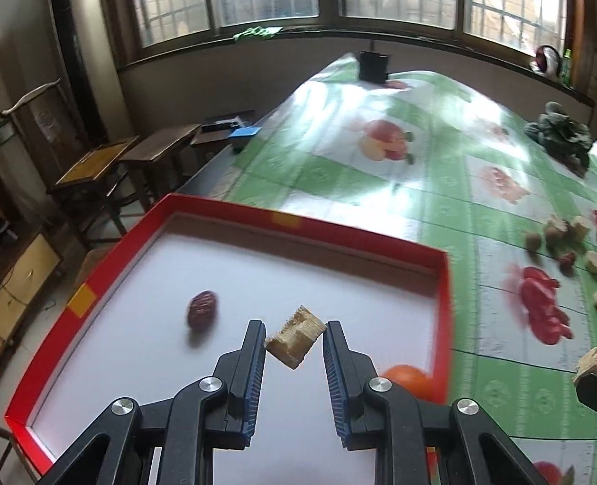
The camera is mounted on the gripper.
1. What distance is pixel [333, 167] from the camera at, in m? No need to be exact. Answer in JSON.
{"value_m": 0.34}
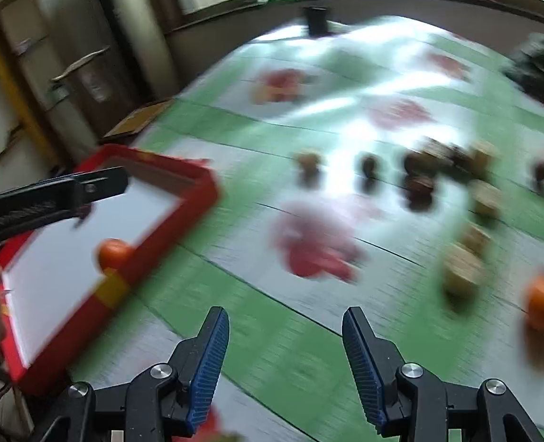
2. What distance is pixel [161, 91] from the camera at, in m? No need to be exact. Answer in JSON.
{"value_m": 1.76}
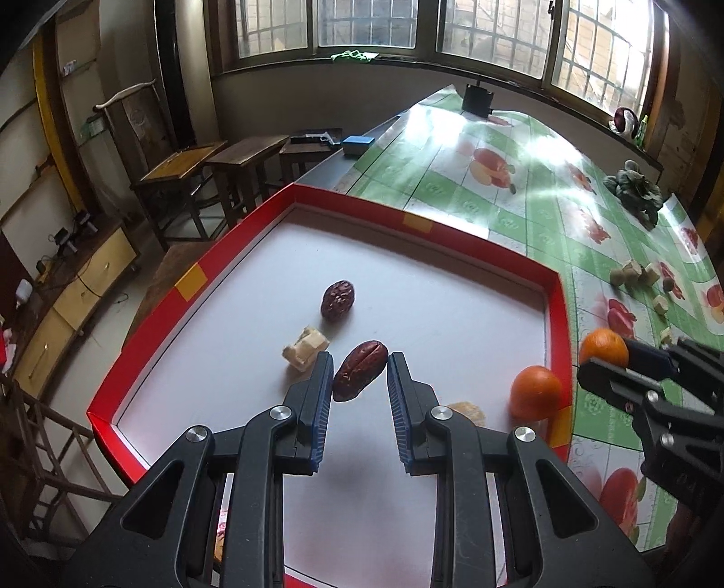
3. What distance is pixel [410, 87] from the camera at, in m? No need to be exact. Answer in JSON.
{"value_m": 1.06}
